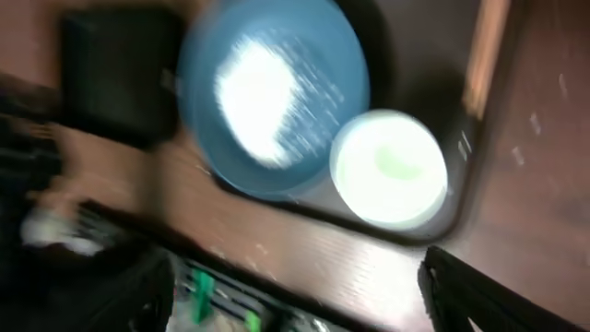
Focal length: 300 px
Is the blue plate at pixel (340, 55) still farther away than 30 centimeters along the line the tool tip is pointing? no
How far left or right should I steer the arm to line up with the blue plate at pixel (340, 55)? 4.4 centimeters to the right, approximately.
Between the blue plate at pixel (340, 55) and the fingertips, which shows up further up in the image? The blue plate at pixel (340, 55) is further up in the image.
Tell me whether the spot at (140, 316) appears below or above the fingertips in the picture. In the picture, the spot at (140, 316) is below the fingertips.
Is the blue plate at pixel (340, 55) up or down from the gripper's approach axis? Move the gripper up.
